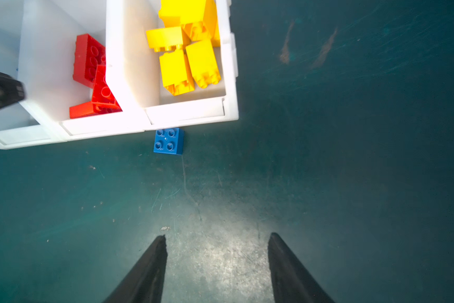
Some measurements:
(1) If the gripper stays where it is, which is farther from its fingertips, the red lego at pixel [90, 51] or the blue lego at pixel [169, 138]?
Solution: red lego
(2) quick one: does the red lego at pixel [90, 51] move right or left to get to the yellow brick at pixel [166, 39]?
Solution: right
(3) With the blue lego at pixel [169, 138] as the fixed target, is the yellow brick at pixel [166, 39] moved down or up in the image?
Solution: down
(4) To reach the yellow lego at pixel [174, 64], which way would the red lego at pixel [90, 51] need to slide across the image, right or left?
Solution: right
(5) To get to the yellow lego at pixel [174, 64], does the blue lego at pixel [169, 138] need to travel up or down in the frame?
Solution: up
